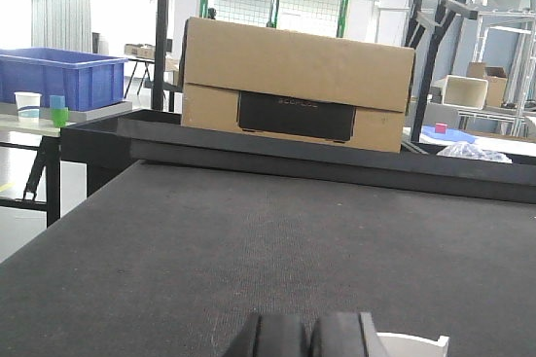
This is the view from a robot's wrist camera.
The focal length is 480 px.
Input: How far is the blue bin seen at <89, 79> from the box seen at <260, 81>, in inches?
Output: 34.1 in
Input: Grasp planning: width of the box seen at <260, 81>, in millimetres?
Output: 214 mm
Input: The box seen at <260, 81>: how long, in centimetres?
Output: 45.5 cm
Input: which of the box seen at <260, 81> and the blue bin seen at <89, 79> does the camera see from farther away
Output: the blue bin
